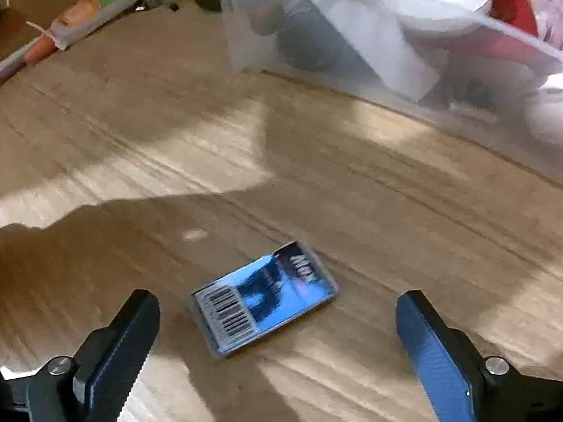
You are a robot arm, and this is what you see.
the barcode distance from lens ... 117 mm.
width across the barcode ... 15 mm.
